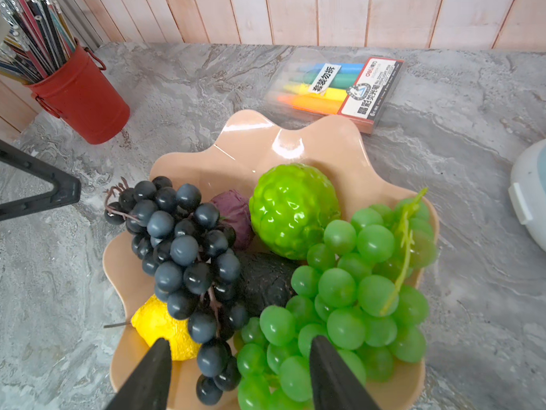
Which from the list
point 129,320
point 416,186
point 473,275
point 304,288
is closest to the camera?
point 304,288

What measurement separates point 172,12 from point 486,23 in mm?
474

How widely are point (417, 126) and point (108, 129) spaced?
425 mm

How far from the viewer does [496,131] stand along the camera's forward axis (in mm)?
278

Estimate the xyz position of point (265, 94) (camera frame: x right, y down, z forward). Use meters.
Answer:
(-0.014, -0.144, 0.371)

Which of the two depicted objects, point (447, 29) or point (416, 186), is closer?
point (416, 186)

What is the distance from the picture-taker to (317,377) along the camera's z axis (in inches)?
3.58

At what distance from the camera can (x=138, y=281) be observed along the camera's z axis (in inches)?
8.66

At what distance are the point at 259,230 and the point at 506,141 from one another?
9.40 inches

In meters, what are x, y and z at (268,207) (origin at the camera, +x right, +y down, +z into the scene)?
(-0.005, 0.002, 0.206)

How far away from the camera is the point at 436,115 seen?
299 mm

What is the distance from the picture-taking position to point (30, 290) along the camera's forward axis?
302mm

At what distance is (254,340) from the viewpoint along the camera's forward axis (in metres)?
0.166

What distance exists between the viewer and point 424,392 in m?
0.200

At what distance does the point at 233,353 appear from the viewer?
17.7 centimetres

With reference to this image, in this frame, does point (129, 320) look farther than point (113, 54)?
No

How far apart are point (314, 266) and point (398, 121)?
0.207 meters

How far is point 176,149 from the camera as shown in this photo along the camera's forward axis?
35.9 centimetres

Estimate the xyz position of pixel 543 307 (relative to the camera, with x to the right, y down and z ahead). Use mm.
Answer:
(182, 65, 211)

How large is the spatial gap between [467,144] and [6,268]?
1.865 feet

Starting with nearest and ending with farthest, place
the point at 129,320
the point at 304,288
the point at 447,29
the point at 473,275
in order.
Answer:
the point at 304,288 < the point at 129,320 < the point at 473,275 < the point at 447,29

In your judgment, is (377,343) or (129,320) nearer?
(377,343)

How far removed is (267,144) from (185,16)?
0.370 m
